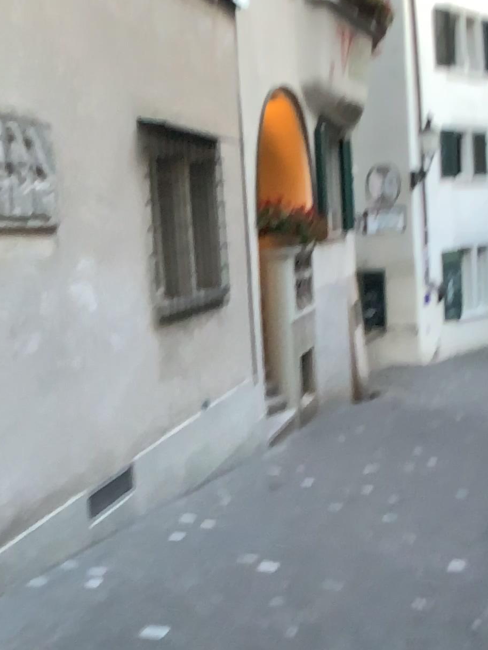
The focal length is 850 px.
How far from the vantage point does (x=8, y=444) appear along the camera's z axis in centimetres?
437

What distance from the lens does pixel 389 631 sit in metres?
3.97

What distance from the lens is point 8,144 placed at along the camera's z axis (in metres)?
4.37

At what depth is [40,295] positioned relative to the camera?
15.2 feet

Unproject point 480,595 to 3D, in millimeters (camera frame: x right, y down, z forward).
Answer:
(1217, 1396, 4462)

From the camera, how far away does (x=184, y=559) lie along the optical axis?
4943 mm

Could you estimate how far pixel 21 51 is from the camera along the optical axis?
4.47m

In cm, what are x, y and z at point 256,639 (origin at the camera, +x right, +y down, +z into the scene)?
(6, 140, 380)

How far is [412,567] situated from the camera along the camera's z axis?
490 centimetres

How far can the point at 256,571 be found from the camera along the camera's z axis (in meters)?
4.78

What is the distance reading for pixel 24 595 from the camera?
424cm

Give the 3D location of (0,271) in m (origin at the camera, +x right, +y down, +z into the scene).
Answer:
(-1.25, -0.27, 4.27)
